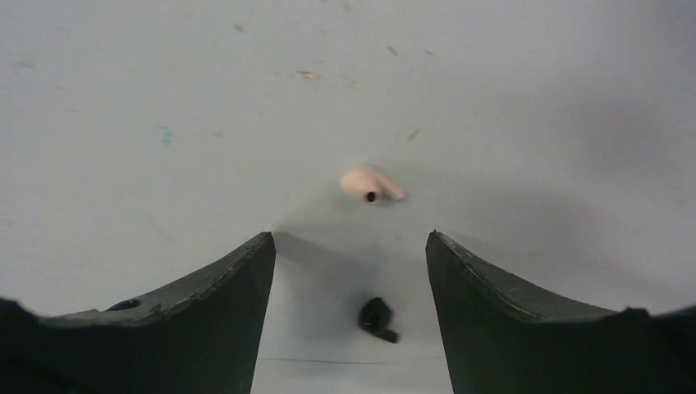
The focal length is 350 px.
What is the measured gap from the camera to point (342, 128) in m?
0.15

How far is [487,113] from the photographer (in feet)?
0.56

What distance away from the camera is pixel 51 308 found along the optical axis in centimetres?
13.1

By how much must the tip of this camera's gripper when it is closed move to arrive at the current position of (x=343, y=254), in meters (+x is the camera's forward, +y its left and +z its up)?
(0.015, 0.003, -0.009)

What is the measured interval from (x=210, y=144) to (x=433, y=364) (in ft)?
0.55

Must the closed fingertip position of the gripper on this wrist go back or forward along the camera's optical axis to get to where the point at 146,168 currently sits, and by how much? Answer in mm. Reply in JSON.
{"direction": "back", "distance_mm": 20}

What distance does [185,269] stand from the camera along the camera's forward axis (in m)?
0.14

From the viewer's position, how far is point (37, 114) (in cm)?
11.6

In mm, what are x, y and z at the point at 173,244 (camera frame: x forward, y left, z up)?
(139, 70, -18)

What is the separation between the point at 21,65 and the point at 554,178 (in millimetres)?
236

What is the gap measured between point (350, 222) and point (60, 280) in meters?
0.11

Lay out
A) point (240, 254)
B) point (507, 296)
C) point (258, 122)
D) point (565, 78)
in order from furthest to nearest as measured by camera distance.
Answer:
1. point (565, 78)
2. point (258, 122)
3. point (240, 254)
4. point (507, 296)

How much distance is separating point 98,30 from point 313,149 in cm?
8.3

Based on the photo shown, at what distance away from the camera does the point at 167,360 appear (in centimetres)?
6.3

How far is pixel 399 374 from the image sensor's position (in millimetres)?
193

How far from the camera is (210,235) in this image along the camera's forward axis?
0.14 m

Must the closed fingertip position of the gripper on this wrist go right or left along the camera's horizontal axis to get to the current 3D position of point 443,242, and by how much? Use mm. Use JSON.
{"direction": "right", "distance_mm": 33}

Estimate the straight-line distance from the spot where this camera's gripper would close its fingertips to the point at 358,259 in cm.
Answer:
2.2

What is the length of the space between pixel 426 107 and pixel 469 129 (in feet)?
0.09

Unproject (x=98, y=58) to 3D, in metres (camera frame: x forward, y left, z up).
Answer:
(0.117, 0.085, 0.047)

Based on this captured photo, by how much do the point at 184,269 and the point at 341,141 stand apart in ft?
0.27

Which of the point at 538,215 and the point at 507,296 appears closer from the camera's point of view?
the point at 507,296

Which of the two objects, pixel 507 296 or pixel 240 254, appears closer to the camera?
pixel 507 296

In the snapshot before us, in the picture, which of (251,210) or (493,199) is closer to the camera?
(251,210)

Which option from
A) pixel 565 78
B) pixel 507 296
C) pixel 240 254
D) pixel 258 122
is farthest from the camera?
pixel 565 78

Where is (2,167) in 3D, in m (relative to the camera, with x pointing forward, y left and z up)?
(0.116, 0.116, 0.010)

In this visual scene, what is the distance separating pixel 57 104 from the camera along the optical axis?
0.383ft
